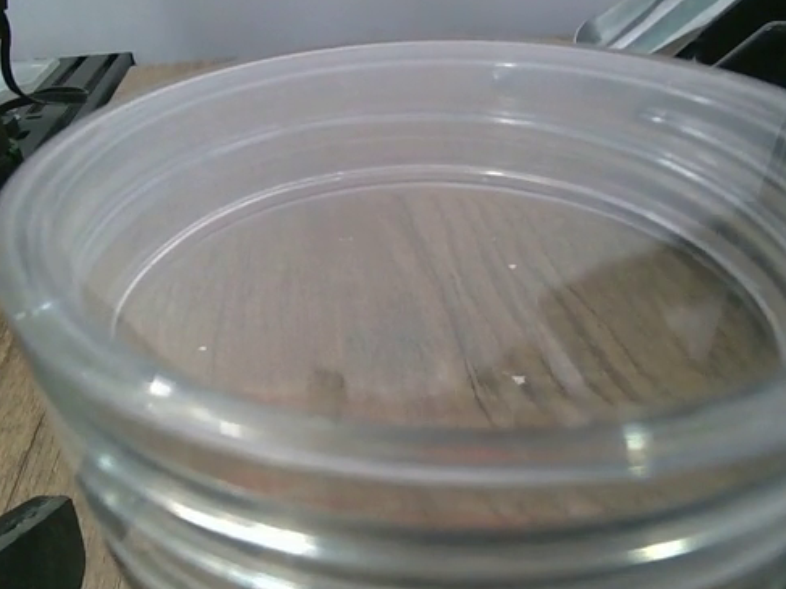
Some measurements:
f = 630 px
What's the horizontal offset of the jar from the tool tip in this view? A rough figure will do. 3 cm to the right
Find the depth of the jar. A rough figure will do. 22 cm
